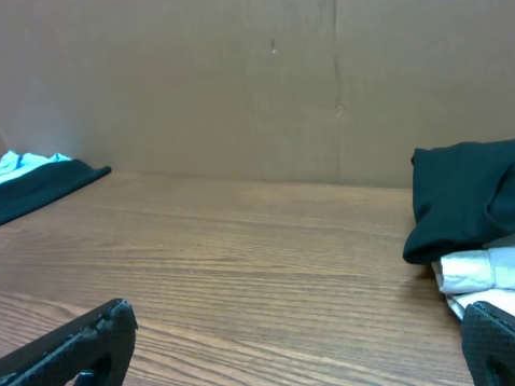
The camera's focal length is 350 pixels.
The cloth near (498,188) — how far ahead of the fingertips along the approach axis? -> 23 centimeters more.
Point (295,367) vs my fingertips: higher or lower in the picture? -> In the picture, point (295,367) appears lower than the fingertips.
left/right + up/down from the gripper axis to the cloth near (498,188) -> You'd move 19 centimeters to the right and 6 centimeters down.
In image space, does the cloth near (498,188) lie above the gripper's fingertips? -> Yes.
